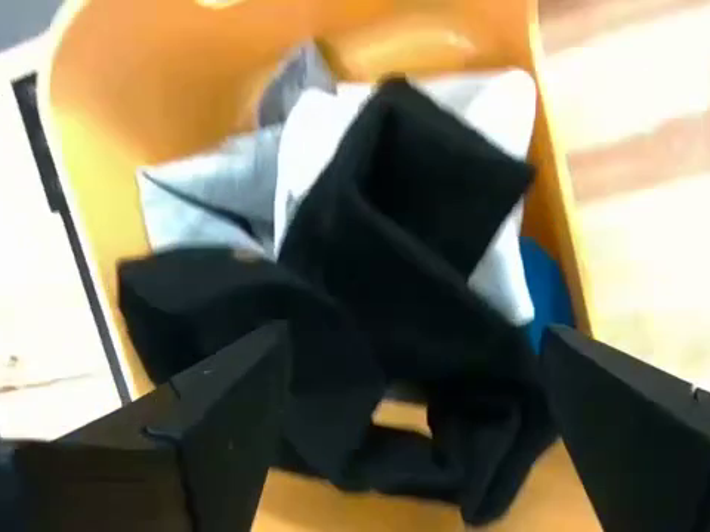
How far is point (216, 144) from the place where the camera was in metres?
0.202

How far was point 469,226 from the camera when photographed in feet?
0.386

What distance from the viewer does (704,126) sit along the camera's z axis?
16.1 cm

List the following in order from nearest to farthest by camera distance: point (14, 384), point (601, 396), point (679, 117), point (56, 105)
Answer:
point (601, 396) → point (56, 105) → point (679, 117) → point (14, 384)

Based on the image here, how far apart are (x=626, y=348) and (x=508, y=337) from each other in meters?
0.088

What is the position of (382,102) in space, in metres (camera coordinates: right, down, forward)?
(0.006, -0.038, 0.112)

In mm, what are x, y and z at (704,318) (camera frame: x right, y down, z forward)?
(130, 19, 171)

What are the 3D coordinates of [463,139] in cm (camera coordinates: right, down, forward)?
(2.5, -3.0, 11.1)

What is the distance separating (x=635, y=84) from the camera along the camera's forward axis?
6.50 inches

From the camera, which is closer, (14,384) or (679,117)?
(679,117)

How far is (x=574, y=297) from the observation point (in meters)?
0.144

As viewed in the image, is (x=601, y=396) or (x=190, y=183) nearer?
(x=601, y=396)

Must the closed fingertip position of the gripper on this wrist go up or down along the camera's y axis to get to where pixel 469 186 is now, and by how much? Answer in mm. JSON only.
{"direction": "up", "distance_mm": 39}

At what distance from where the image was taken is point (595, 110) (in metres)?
0.170

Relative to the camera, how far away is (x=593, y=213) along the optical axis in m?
0.176

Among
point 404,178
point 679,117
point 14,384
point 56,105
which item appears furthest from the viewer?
point 14,384

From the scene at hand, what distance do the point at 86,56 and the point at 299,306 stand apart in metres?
0.099

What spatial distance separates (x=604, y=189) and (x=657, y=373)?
11.4 centimetres

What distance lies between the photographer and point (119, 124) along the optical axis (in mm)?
160

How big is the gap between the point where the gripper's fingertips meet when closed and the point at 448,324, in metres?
0.016

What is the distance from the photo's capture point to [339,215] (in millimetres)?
113

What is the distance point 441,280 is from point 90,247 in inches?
4.08

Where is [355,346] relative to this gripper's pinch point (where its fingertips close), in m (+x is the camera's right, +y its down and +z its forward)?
(-0.014, 0.001, 0.015)

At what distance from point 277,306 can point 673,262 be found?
0.479 feet

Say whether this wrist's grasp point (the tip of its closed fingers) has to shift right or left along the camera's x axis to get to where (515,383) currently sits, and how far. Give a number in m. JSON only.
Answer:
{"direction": "right", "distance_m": 0.030}

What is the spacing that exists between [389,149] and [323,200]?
2.0 centimetres
